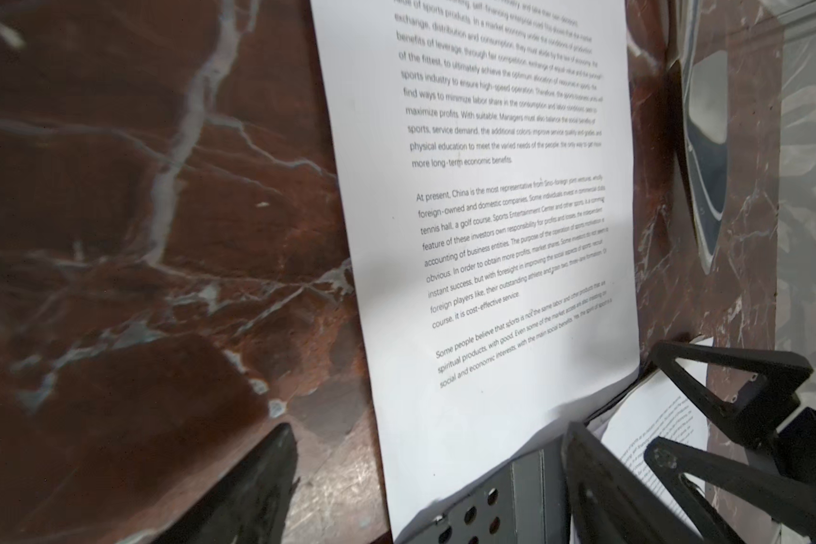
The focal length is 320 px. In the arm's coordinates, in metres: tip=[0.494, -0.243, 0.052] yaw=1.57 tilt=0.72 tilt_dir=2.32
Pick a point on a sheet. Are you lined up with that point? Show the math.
Sheet: at (468, 221)
Where the gripper would land if lowered vertically: (376, 399)
Offset right in the picture ≈ 0.044 m
Offset up in the picture ≈ 0.067 m
Picture right, in the arm's axes = (cos(yaw), sin(yaw)) = (cos(1.57), sin(1.57)) = (0.001, 1.000)
Picture up, in the arm's axes = (-sin(yaw), cos(yaw)) = (-1.000, 0.001)
Move = offset right × picture right + offset up × picture up = 0.044 × (0.001, 1.000) + 0.067 × (-1.000, 0.001) = (-0.067, 0.044) m
Goal = tip + move = (0.494, -0.243) + (-0.067, 0.044) = (0.427, -0.199) m
Length of the move = √((-0.067)² + 0.044²) = 0.080 m
Lined up (within 0.02 m)? 0.080 ≥ 0.02, so no
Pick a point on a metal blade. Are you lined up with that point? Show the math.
Metal blade: at (710, 97)
Where the gripper would land if lowered vertically: (376, 399)
Offset right in the picture ≈ 0.273 m
Offset up in the picture ≈ 0.170 m
Picture right, in the arm's axes = (cos(yaw), sin(yaw)) = (cos(1.57), sin(1.57)) = (0.001, 1.000)
Picture up, in the arm's axes = (-sin(yaw), cos(yaw)) = (-1.000, 0.001)
Move = offset right × picture right + offset up × picture up = 0.273 × (0.001, 1.000) + 0.170 × (-1.000, 0.001) = (-0.170, 0.273) m
Goal = tip + move = (0.494, -0.243) + (-0.170, 0.273) = (0.324, 0.030) m
Length of the move = √((-0.170)² + 0.273²) = 0.322 m
Lined up (within 0.02 m)? 0.322 ≥ 0.02, so no
